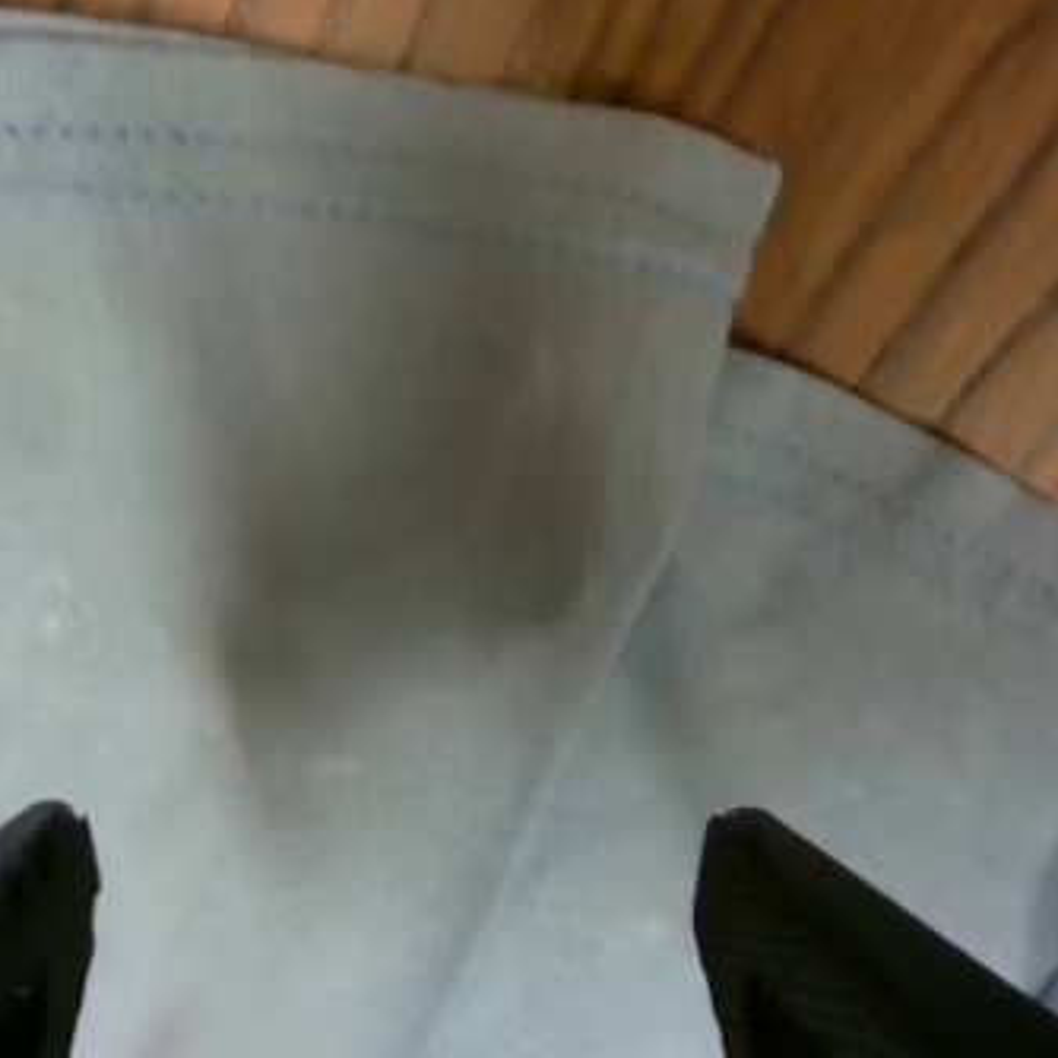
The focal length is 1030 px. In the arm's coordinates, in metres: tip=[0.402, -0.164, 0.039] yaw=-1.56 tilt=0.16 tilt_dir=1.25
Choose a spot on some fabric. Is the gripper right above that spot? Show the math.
Fabric: at (419, 581)
Where the gripper would land: (443, 628)
Error right in the image ≈ -0.003 m
Error up in the image ≈ 0.006 m
Image right, in the arm's axes = (cos(yaw), sin(yaw)) = (cos(-1.56), sin(-1.56)) = (0.011, -1.000)
Image up, in the arm's axes = (-sin(yaw), cos(yaw)) = (1.000, 0.011)
Move = error right × image right + error up × image up = -0.003 × (0.011, -1.000) + 0.006 × (1.000, 0.011) = (0.006, 0.003) m
Target = tip + move = (0.402, -0.164) + (0.006, 0.003) = (0.408, -0.161) m
Distance to move = √(0.006² + 0.003²) = 0.007 m
Lined up (within 0.02 m)? 0.007 < 0.02, so yes
